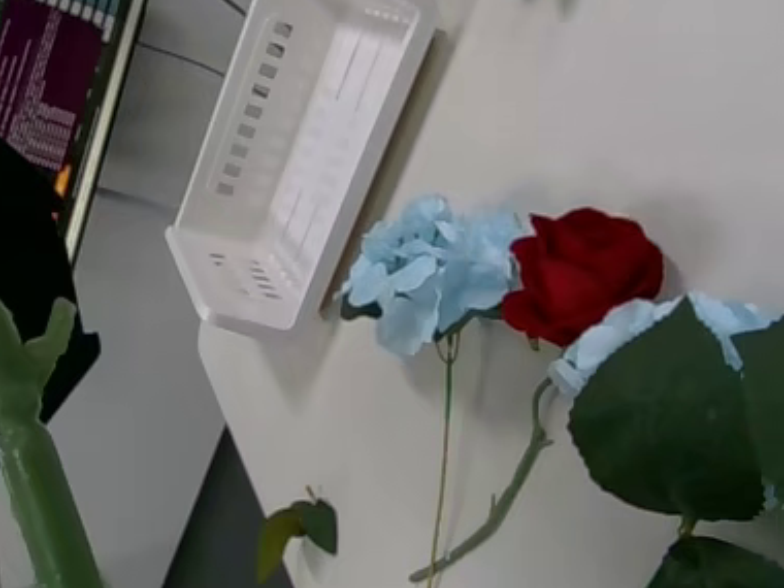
- Someone meant to say 'the right one' of the red rose at (570, 275) and the blue flower at (430, 271), as the camera sees them, but said 'the left one' by mistake. Which did they intend, the blue flower at (430, 271) or the red rose at (570, 275)?
A: the blue flower
B: the red rose
- B
- In this photo, which way should my eyes move to go from the red rose at (570, 275) to the blue flower at (430, 271), right or left?
A: right
B: left
- B
